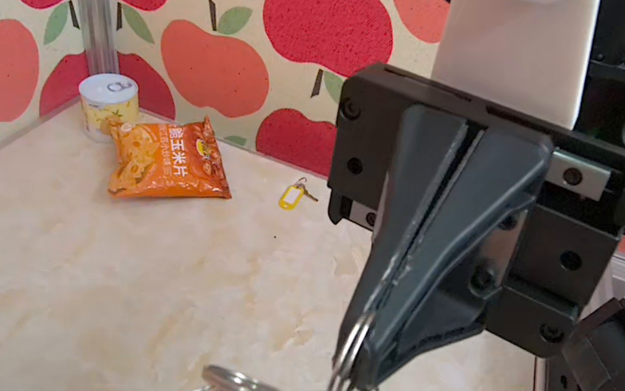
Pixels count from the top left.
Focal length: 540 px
**Which sits further from the lens, the spot at x=55, y=185 or the spot at x=454, y=105?**
the spot at x=55, y=185

**Which sits further from the lens, the spot at x=286, y=72 or the spot at x=156, y=230?**
the spot at x=286, y=72

**Which sits further from the lens, the spot at x=41, y=349 or the spot at x=161, y=170?**
the spot at x=161, y=170

**Compute the depth of the spot at x=275, y=295 in camera coordinates. I need it in millimetres.**
approx. 590 mm

**Please determine how far apart the spot at x=454, y=105 and the spot at x=286, y=72 are. I need it in millimetres.**
approx. 634 mm

